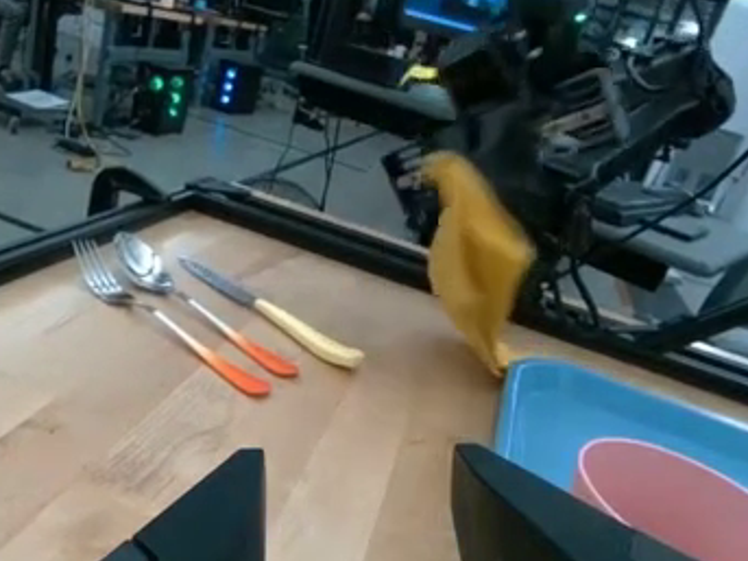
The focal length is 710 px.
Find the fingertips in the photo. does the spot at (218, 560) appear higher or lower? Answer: lower
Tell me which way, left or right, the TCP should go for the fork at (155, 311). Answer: left
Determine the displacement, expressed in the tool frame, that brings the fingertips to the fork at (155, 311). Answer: left by 4.3 inches, down by 4.0 inches, forward by 16.1 inches
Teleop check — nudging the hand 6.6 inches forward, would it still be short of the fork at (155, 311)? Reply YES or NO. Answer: YES
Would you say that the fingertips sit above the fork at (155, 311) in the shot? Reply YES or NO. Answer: NO
